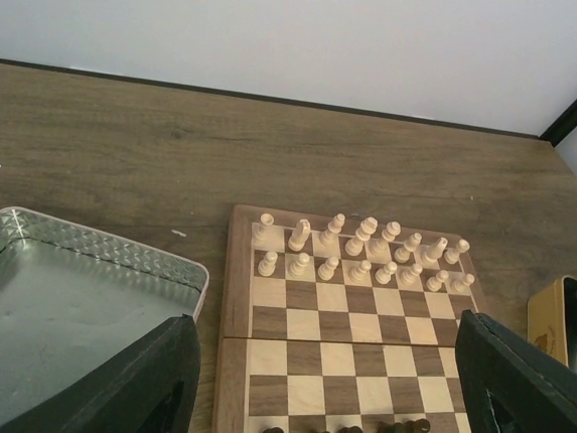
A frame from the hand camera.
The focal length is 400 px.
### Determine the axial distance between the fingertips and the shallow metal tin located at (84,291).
19.6 cm.

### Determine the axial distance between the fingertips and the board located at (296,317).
20.5 cm.

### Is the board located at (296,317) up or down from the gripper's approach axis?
Down.

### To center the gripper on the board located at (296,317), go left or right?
Left.

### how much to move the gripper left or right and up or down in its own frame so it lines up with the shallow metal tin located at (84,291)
Left: 20.7 cm, down: 14.4 cm.

